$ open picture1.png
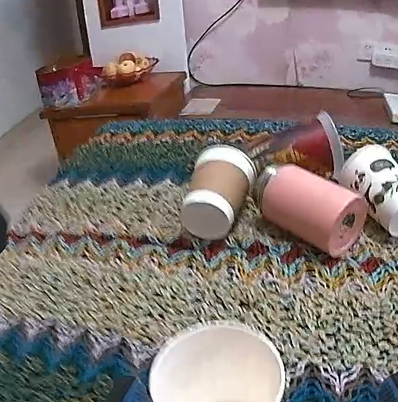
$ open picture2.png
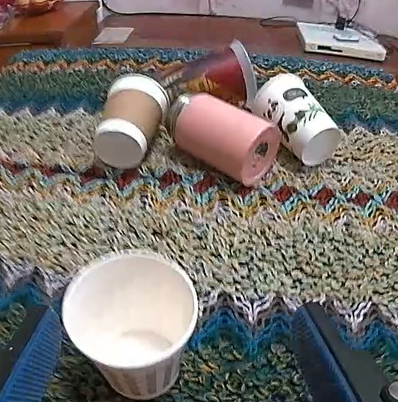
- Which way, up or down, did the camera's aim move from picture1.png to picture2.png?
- Down
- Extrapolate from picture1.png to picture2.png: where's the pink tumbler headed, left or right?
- Left
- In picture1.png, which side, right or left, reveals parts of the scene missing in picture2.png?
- Left
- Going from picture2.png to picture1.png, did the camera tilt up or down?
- Up
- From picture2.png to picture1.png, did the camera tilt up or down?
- Up
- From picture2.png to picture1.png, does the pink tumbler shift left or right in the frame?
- Right
